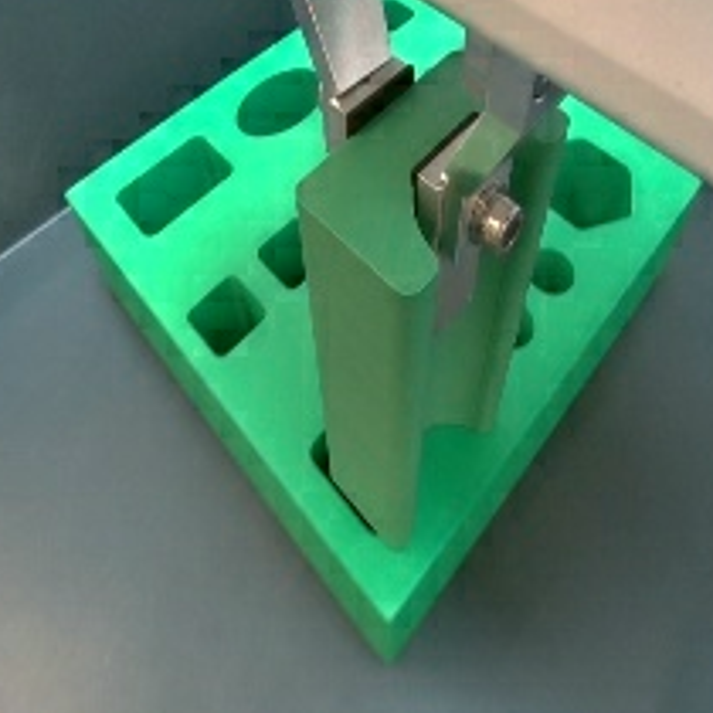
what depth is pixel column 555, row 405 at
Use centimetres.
The depth is 22.1 centimetres.

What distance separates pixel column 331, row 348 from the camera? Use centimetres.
It's about 13.8 centimetres away.

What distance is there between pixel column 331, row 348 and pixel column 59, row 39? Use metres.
It comes to 0.263 metres.

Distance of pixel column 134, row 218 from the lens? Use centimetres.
27.9 centimetres, roughly.

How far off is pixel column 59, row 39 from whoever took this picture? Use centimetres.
Approximately 30.2 centimetres.

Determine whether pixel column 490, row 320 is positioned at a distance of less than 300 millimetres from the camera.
Yes.

